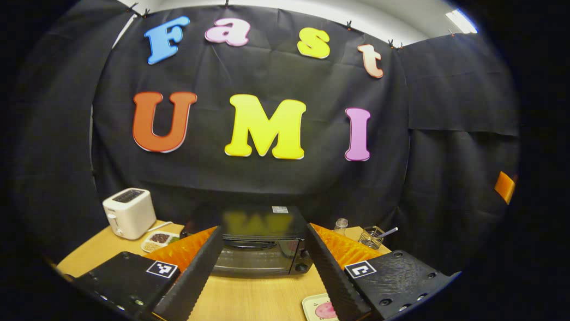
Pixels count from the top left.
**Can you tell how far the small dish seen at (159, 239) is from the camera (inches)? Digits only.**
16.3

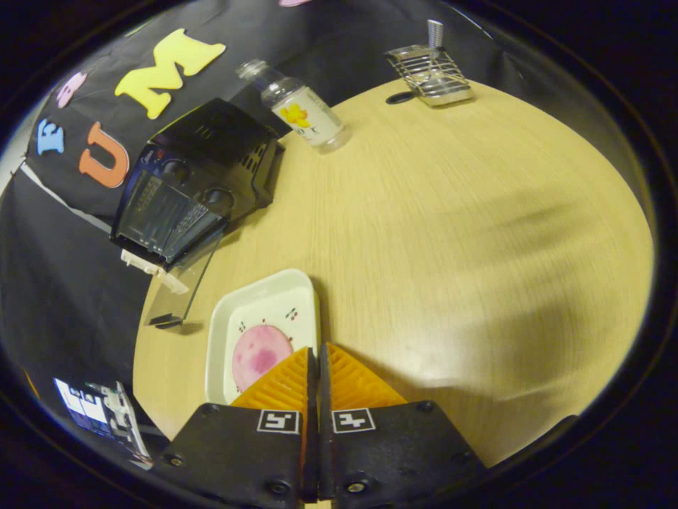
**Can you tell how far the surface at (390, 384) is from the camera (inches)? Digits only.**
4.2

